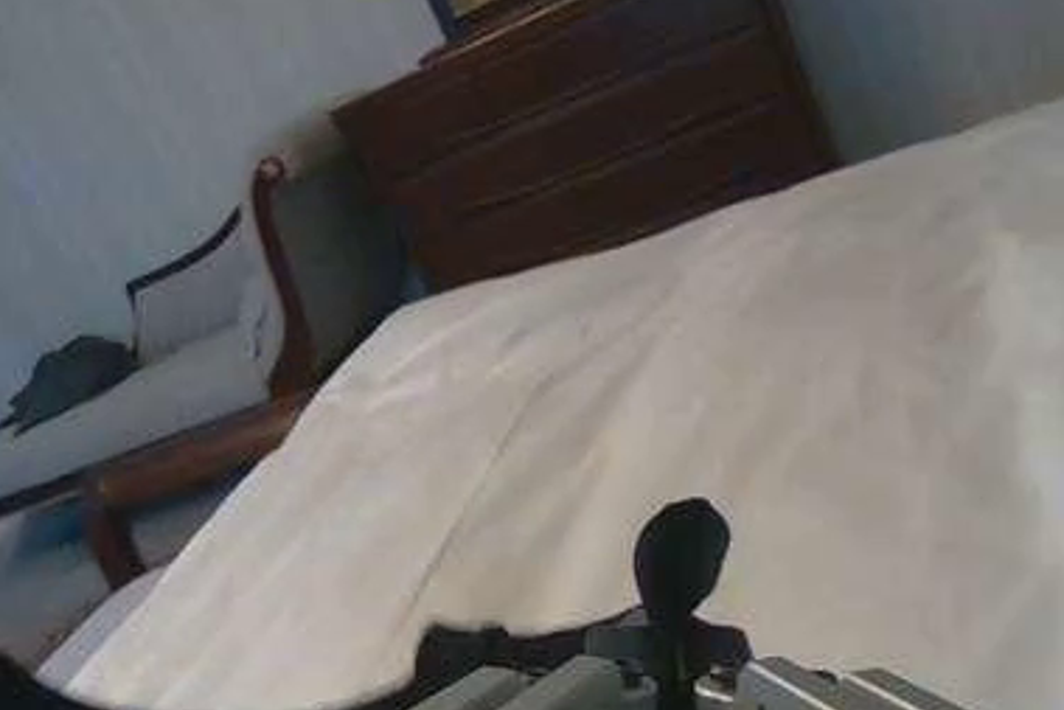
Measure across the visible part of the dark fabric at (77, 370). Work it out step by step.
Real size ≈ 39.8 cm
Endpoints: (12, 404), (125, 347)
Apparent size = √((125 - 12)² + (404 - 347)²) = 127 px
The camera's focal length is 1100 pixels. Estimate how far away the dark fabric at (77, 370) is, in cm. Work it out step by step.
Depth = focal length · real size / apparent size = 1100 · 39.8 / 127 = 344.7 cm
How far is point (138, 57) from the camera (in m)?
3.379
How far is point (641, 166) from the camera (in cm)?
275.9
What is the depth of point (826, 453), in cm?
65.4
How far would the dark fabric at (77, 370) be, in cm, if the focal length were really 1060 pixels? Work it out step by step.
Depth = focal length · real size / apparent size = 1060 · 39.8 / 127 = 332.2 cm
